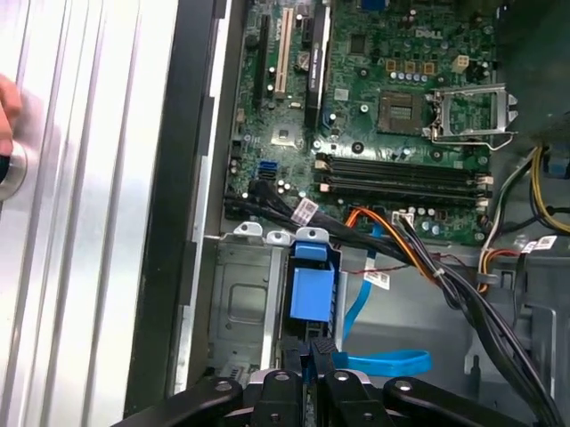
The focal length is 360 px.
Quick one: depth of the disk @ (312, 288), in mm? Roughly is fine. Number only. 185
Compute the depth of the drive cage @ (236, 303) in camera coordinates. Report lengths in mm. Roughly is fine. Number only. 337
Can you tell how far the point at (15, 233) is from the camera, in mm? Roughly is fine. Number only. 353
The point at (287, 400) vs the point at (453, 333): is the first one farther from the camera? No
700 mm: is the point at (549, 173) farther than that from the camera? No
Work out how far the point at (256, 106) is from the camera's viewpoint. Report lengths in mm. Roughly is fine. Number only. 340
